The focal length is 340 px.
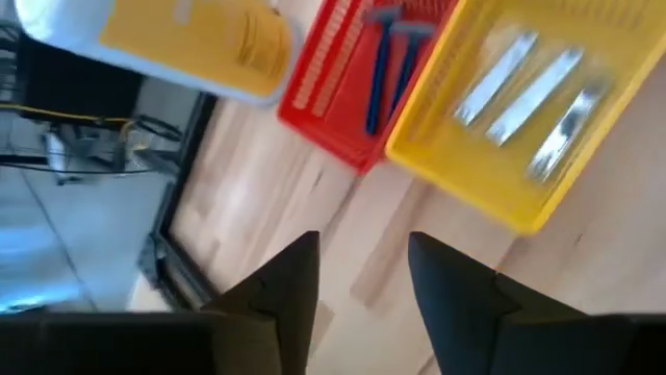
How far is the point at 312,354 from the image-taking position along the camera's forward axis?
35.7cm

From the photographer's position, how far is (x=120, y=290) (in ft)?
7.88

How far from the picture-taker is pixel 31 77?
1.71 meters

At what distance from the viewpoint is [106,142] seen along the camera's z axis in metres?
2.33

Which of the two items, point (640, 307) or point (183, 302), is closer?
point (640, 307)

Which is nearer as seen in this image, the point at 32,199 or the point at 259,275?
the point at 259,275

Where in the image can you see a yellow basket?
(489, 188)

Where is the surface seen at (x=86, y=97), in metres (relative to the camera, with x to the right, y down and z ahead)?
(-1.442, -0.541, 1.930)

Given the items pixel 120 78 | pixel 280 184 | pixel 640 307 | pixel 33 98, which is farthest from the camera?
pixel 120 78

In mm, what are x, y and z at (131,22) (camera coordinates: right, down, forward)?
(-144, -119, 236)

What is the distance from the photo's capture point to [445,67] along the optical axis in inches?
9.54

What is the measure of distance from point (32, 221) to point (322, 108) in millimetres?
4287

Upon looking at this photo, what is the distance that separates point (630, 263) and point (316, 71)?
279 millimetres

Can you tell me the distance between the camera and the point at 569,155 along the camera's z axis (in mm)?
223

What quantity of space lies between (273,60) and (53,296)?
3.89 m

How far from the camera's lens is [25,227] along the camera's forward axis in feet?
11.32

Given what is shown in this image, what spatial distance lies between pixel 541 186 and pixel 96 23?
12.80 inches

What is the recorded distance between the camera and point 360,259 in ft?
1.07

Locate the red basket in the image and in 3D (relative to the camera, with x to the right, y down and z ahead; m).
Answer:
[333,115], at (-0.002, -0.076, 0.340)
